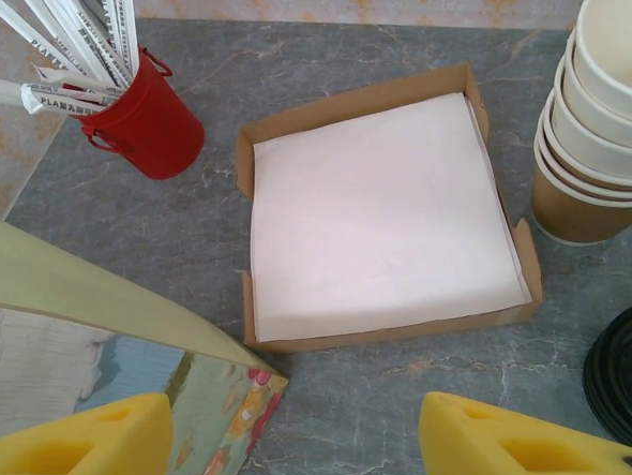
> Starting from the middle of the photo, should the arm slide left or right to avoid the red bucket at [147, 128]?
Right
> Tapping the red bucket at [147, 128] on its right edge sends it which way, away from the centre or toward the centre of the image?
Away from the centre
